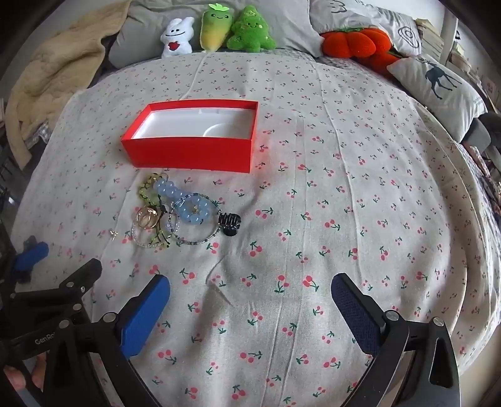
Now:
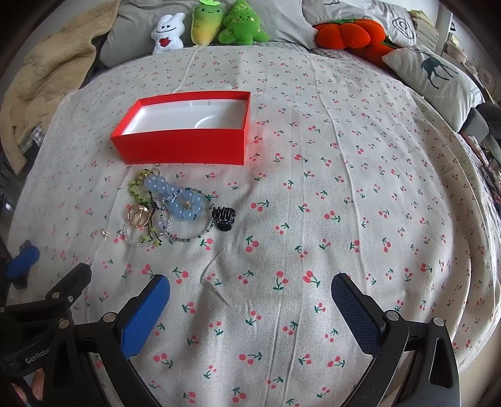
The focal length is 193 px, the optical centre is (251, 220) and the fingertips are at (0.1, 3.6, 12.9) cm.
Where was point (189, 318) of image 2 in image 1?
[194, 317]
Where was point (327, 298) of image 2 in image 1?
[325, 302]
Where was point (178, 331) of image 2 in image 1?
[183, 329]
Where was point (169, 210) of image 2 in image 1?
[177, 214]
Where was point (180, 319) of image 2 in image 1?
[185, 317]
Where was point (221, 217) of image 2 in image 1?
[227, 223]
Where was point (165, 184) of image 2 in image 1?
[173, 189]
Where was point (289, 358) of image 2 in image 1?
[287, 357]
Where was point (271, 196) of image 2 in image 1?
[275, 204]
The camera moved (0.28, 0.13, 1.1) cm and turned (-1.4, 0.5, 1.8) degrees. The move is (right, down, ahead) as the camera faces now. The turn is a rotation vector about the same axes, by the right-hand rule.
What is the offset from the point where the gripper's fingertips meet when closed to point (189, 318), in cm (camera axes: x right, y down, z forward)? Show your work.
In image 1: (194, 317)
Lens distortion: too large to triangulate
Estimated depth ≈ 14.7 cm
Right of the camera ≈ -5.4 cm
Down from the camera ≈ 8.6 cm
From the fingertips = (right, down, depth) − fingertips = (-5.4, 8.6, 14.7) − (0.1, 3.6, 12.9) = (-5.5, 5.0, 1.8) cm
Between the fingers? no
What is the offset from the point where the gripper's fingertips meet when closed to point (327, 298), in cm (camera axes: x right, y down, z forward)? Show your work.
In image 1: (325, 302)
Lens distortion: too large to triangulate
Estimated depth ≈ 15.5 cm
Right of the camera ≈ 6.9 cm
Down from the camera ≈ 7.1 cm
From the fingertips = (right, down, depth) − fingertips = (6.9, 7.1, 15.5) − (0.1, 3.6, 12.9) = (6.8, 3.5, 2.6) cm
Between the fingers? no
